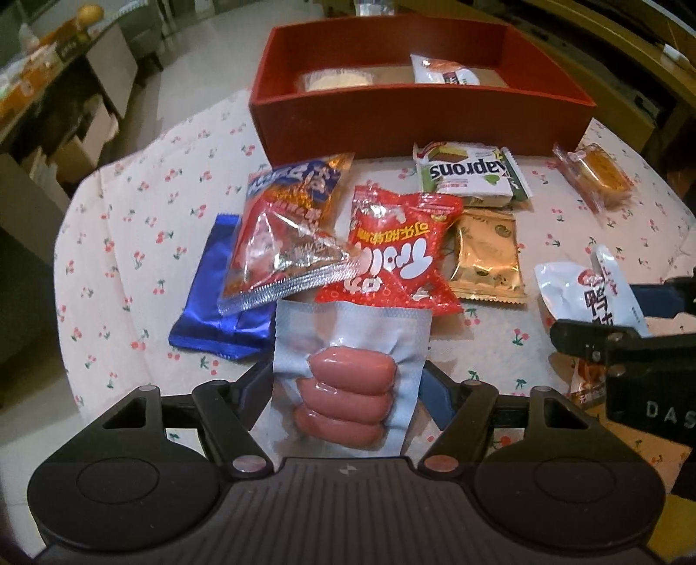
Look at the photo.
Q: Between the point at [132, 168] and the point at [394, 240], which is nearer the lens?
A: the point at [394, 240]
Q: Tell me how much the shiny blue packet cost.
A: The photo can't show what the blue packet cost.
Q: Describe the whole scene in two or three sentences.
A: Several packaged snacks lie on a table covered with a white cloth patterned with small red cherries, in front of an open red box that holds a couple more packets. A black gripper reaches in from the bottom of the view around a clear pack of small sausages, and another black device part shows at the right edge. A tiled floor and a cluttered shelf or counter are visible in the background.
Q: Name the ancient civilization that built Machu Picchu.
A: The Inca
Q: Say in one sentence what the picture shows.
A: The picture shows a black gripper at a pack of small sausages on a table scattered with wrapped snacks near an open red box.
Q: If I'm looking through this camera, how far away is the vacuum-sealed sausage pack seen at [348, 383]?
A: approximately 12.9cm
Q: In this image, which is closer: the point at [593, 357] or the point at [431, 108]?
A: the point at [593, 357]
